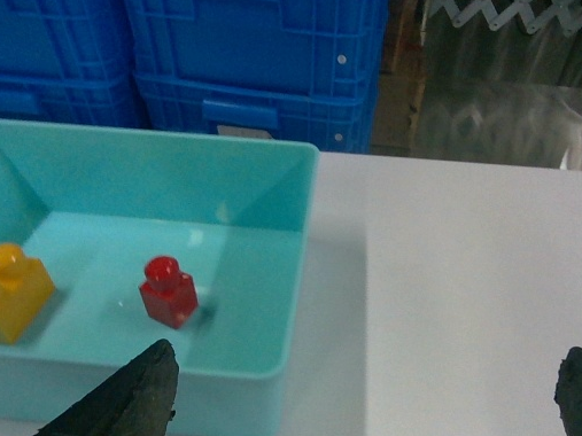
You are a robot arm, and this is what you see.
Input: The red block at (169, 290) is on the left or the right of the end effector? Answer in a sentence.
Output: Compared with the jaws, the red block at (169, 290) is off to the left.
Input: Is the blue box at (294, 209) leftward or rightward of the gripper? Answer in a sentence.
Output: The side of the gripper that the blue box at (294, 209) is on is the left.
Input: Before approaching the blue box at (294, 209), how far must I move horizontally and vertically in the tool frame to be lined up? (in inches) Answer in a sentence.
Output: The in-plane displacement from the gripper axis to the blue box at (294, 209) amounts to 1.6 in left and 4.6 in down.
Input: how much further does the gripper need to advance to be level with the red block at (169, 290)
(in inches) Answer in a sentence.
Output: The red block at (169, 290) lies ahead of the gripper tips, along the gripper axis, by 8.5 in.
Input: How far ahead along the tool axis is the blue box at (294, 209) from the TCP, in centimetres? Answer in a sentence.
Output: Along the tool axis, the blue box at (294, 209) sits beyond the tool tip by 33.6 cm.
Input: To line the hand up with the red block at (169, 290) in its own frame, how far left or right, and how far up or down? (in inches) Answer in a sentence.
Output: The in-plane displacement from the gripper axis to the red block at (169, 290) amounts to 5.1 in left and 5.2 in down.
